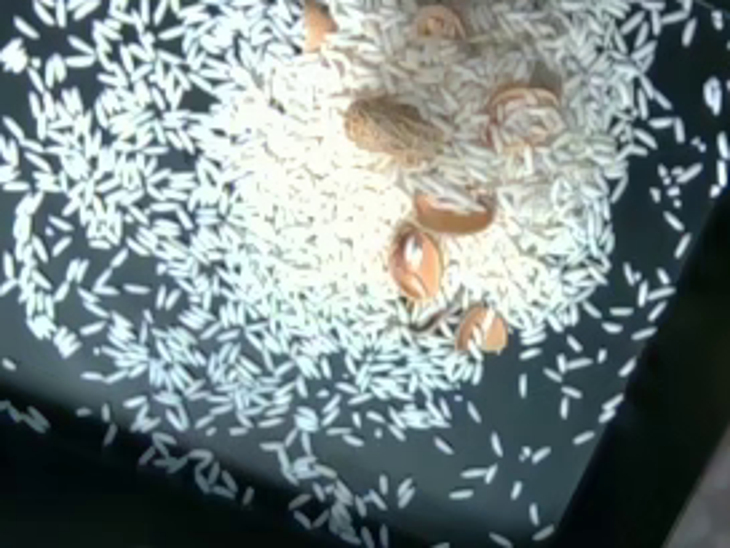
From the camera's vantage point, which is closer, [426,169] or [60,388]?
[426,169]

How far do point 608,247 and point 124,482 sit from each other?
140 millimetres

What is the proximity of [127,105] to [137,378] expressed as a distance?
6.9cm

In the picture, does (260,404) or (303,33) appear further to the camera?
(260,404)

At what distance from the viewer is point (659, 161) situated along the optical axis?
21.1cm

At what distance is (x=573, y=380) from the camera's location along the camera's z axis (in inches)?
8.83

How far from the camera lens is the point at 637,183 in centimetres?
21.3

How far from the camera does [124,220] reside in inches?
8.68

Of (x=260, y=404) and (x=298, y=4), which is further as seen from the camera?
(x=260, y=404)

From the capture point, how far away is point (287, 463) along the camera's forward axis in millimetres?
233

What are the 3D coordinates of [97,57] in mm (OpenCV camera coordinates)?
(-62, -51, 213)

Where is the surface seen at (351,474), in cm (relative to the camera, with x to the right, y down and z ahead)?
(-0.3, 5.3, 23.3)

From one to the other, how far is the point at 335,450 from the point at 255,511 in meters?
0.028

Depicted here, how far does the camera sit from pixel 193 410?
23.1 centimetres

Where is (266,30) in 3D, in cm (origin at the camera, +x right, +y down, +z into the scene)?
(-2.3, -5.7, 20.8)

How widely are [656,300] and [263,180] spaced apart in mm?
104

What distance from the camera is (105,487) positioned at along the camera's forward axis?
231 mm

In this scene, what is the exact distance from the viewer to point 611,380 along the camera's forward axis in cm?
22.4

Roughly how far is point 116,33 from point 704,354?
0.162 metres

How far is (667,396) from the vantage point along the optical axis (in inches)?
8.52
